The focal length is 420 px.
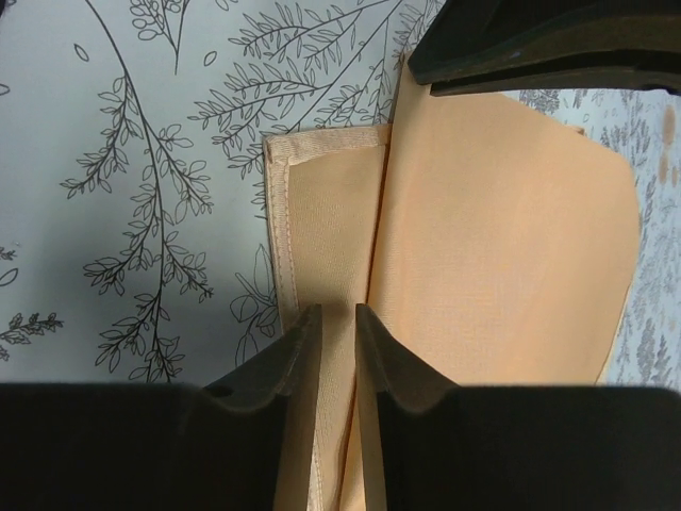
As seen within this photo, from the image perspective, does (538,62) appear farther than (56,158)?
Yes

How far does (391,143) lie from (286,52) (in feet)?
0.178

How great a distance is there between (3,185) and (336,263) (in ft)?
0.332

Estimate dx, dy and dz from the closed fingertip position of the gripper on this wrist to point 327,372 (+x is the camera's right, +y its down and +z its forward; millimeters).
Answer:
(-4, 24, 11)

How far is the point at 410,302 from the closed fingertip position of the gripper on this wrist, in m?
0.046

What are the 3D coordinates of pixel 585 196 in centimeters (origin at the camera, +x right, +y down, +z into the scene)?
(16.4, -4.3, 27.8)

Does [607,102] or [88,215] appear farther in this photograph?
[607,102]

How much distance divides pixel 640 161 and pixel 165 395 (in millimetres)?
430

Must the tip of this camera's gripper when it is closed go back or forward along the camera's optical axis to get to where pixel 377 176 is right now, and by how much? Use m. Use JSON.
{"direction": "forward", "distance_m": 0.019}

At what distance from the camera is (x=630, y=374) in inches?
15.19

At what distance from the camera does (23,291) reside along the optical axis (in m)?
0.101

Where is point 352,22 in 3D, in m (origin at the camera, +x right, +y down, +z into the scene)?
(0.004, -0.088, 0.154)

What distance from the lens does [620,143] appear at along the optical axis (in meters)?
0.324

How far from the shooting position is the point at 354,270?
16.5cm

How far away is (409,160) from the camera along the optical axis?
0.569 ft

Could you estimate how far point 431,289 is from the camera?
191 millimetres

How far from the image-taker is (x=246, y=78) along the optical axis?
13.1 cm

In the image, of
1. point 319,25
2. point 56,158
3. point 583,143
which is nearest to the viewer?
point 56,158

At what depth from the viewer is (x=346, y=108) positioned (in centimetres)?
15.6

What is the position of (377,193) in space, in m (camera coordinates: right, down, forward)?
(0.015, -0.027, 0.169)

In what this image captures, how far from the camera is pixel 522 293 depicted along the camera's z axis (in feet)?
0.787

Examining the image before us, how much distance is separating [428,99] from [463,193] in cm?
4.7

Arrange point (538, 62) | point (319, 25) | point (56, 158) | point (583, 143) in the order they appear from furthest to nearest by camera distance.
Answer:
point (583, 143)
point (319, 25)
point (538, 62)
point (56, 158)

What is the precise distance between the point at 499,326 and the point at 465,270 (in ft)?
0.151

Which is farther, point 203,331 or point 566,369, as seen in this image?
point 566,369

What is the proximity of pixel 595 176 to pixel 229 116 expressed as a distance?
26.2 cm

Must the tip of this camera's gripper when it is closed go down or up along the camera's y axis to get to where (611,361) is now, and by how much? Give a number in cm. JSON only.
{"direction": "down", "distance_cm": 6.7}
